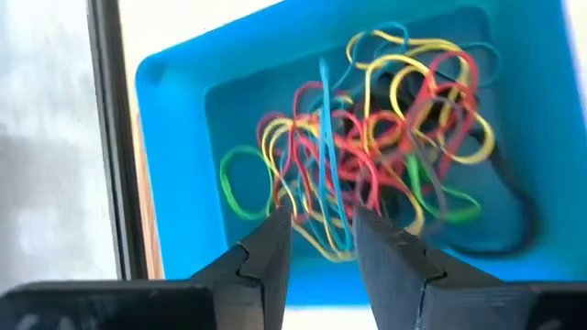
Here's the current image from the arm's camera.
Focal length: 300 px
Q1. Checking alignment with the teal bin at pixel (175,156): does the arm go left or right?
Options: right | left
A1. left

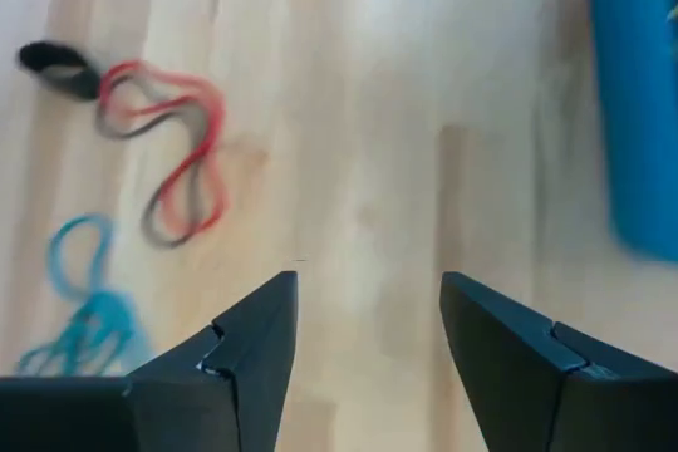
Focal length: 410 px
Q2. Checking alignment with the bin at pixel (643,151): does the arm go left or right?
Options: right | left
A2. right

